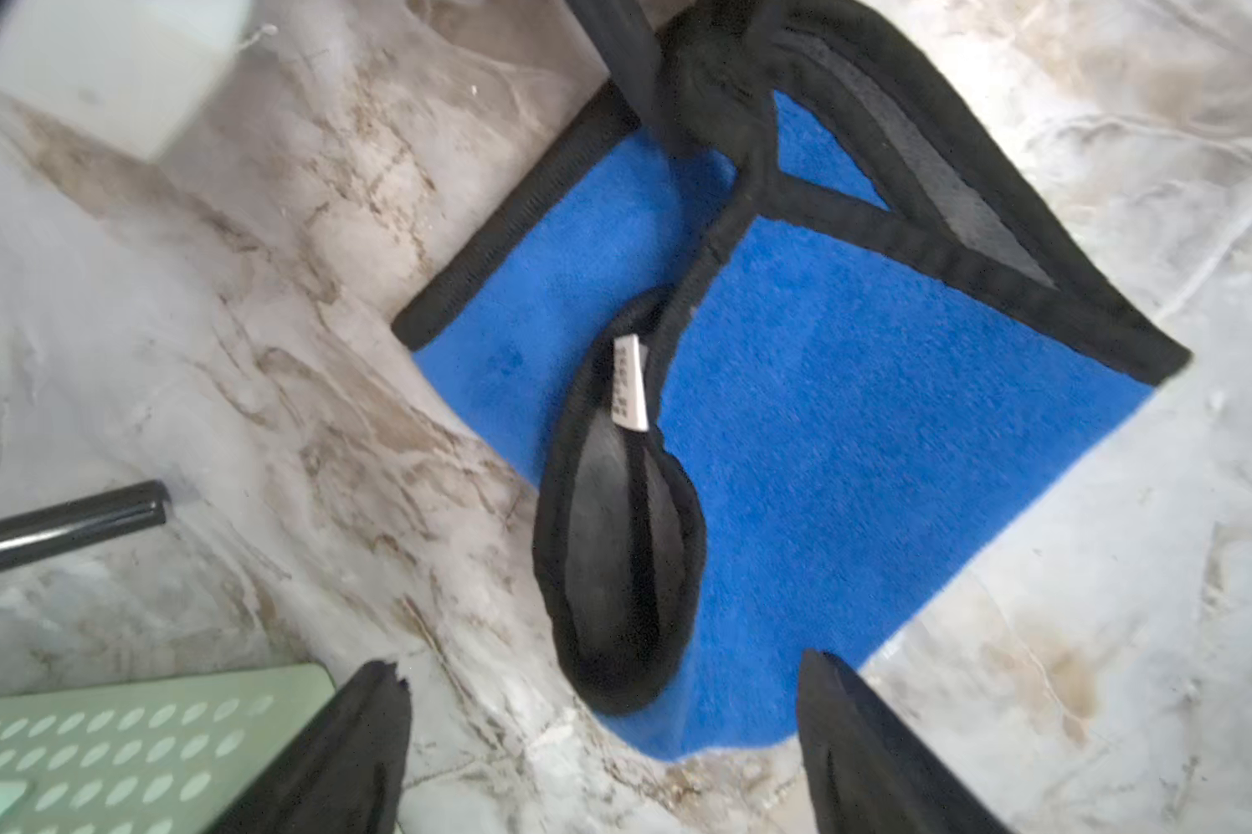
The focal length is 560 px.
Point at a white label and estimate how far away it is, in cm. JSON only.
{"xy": [627, 348], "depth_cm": 15.2}
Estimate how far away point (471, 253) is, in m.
0.162
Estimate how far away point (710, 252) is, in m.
0.143
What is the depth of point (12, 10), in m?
0.060
